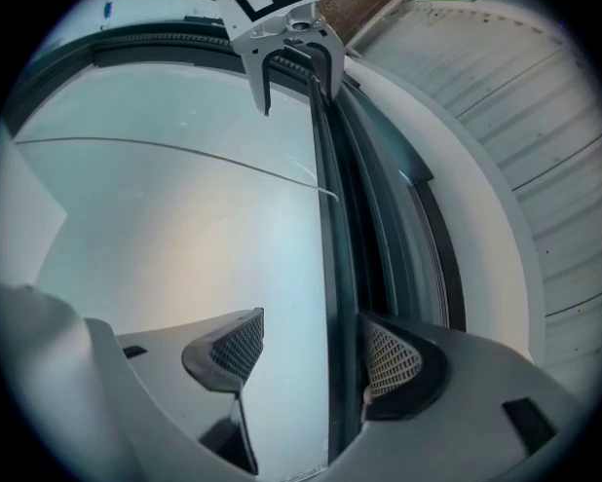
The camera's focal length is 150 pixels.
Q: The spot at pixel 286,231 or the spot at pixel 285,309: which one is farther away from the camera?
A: the spot at pixel 286,231
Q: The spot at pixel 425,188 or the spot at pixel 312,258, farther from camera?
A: the spot at pixel 425,188
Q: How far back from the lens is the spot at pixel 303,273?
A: approx. 16.7 cm
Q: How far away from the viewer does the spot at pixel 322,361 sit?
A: approx. 14.1 cm
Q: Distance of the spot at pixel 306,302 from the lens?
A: approx. 15.7 cm
